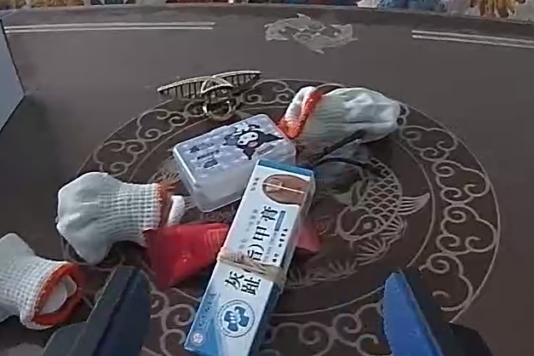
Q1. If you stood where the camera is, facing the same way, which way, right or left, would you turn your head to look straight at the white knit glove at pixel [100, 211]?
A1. left

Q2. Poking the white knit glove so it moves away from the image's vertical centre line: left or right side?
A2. right

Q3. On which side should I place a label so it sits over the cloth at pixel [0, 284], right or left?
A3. left

